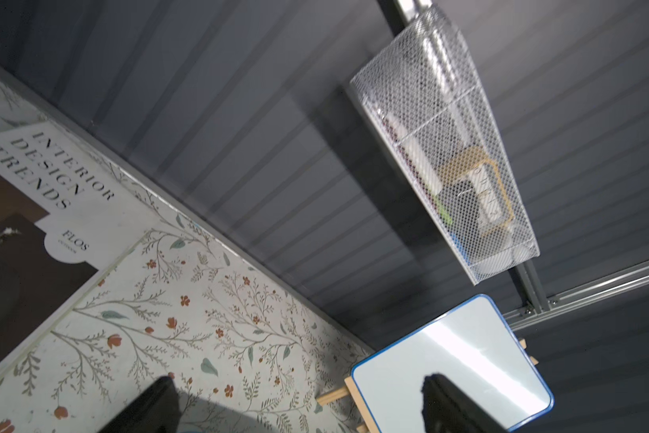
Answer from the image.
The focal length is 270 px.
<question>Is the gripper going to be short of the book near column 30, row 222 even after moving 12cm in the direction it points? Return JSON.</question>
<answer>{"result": true}</answer>
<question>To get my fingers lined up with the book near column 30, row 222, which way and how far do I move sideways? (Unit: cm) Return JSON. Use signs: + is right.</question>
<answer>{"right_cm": -26.7}</answer>
